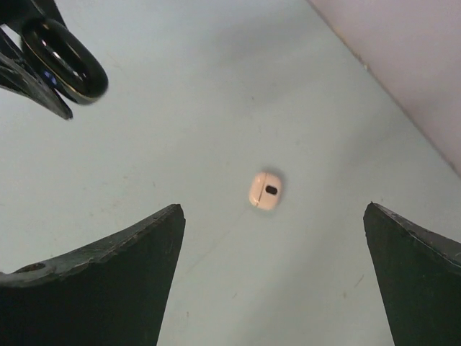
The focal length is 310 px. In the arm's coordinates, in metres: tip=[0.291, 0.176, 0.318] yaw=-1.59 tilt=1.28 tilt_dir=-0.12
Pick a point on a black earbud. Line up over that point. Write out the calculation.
Black earbud: pixel (57, 54)
Spot straight below the gripper: (203, 266)
Error right in the picture ≈ -0.123 m
Error up in the picture ≈ 0.094 m
Picture right, in the arm's axes = (cos(yaw), sin(yaw)) = (cos(-1.59), sin(-1.59)) = (-0.019, -1.000)
Picture up, in the arm's axes = (-sin(yaw), cos(yaw)) = (1.000, -0.019)
Move = error right × picture right + error up × picture up = -0.123 × (-0.019, -1.000) + 0.094 × (1.000, -0.019) = (0.096, 0.121) m
Target = tip + move = (0.291, 0.176) + (0.096, 0.121) = (0.387, 0.297) m
Length of the move = √(0.096² + 0.121²) = 0.154 m
Lined up before moving (within 0.02 m)? 0.154 ≥ 0.02, so no
